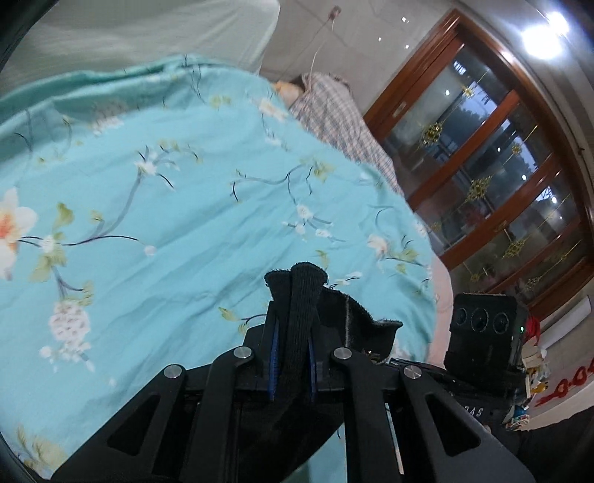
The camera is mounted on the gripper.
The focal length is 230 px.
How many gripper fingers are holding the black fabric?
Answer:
Two
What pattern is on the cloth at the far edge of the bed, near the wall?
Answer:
It has a checked plaid pattern.
How do the spot at pixel x=450, y=117 and the teal floral bedspread seen at x=167, y=222 compare, which is closer to the camera?
Answer:
The teal floral bedspread seen at x=167, y=222.
Please report the distance between the lens and the spot seen at x=300, y=297. Round it. Write numbers in words.
Answer:
Ten centimetres.
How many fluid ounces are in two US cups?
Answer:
There are 16 US fluid ounces in two US cups.
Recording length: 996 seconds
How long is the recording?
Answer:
The recording is 996 seconds long.
Along the viewing direction, how far away is the plaid cloth seen at x=334, y=108? Round it. Write numbers in words.
Answer:
One hundred twelve centimetres.
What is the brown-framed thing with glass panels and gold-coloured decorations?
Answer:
A wooden door or window
